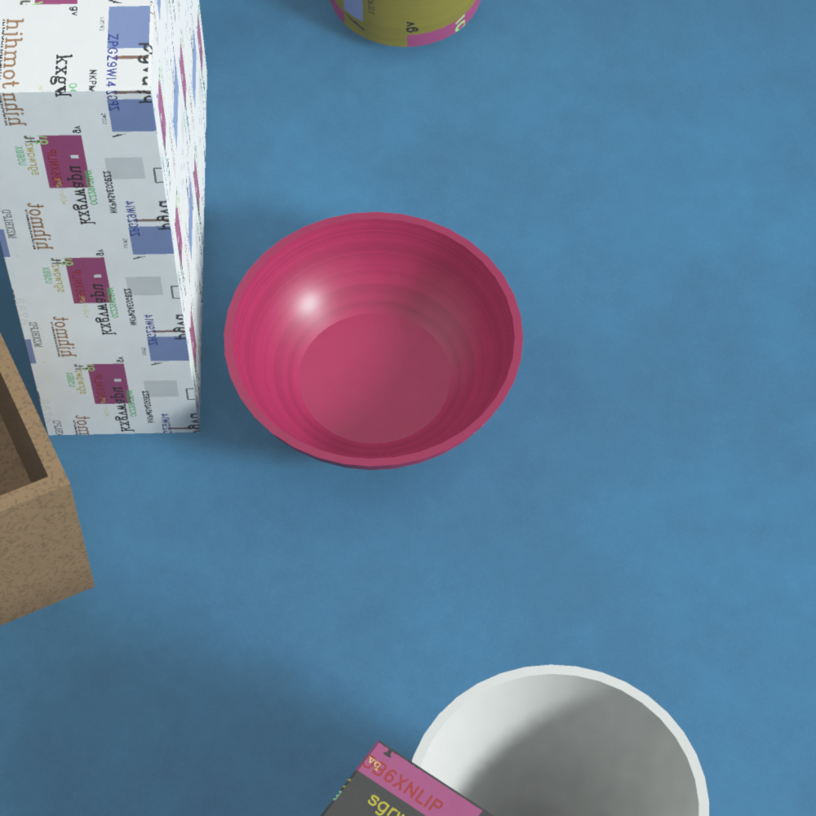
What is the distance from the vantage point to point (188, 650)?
0.87m

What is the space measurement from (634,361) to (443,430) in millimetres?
79

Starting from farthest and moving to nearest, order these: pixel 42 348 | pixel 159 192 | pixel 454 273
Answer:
pixel 454 273, pixel 42 348, pixel 159 192

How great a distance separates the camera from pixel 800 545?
2.910 ft

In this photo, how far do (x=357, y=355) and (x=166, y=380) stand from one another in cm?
7.9

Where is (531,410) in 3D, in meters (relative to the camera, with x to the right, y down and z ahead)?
(0.045, 0.001, 0.914)

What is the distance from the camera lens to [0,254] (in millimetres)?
948

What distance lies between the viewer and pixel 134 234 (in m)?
0.80

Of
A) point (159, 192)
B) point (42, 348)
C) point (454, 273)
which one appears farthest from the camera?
point (454, 273)

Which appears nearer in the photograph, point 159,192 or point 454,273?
point 159,192

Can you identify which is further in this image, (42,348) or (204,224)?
(204,224)

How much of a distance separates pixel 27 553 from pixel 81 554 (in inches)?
0.91

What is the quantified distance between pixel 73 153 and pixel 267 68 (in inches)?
9.56

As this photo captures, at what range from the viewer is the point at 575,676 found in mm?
763

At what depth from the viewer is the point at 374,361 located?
3.018 ft

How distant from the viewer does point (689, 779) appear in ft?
2.46

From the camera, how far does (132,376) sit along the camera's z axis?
2.868ft

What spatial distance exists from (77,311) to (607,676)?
0.22 meters

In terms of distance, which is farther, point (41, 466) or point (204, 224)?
point (204, 224)

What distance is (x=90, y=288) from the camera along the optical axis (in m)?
0.82

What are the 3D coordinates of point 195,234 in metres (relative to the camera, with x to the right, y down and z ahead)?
(-0.076, -0.062, 0.908)

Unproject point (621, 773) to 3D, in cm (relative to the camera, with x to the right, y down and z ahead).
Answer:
(6.7, 11.5, 79.2)
